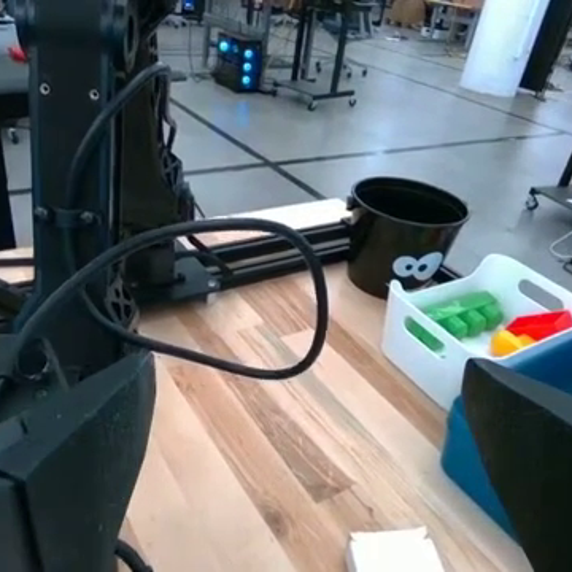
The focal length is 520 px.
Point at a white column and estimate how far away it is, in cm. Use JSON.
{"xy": [486, 78], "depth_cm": 570.9}
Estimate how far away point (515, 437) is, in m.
0.088
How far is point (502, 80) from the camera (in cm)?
567.1
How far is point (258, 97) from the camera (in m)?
5.071
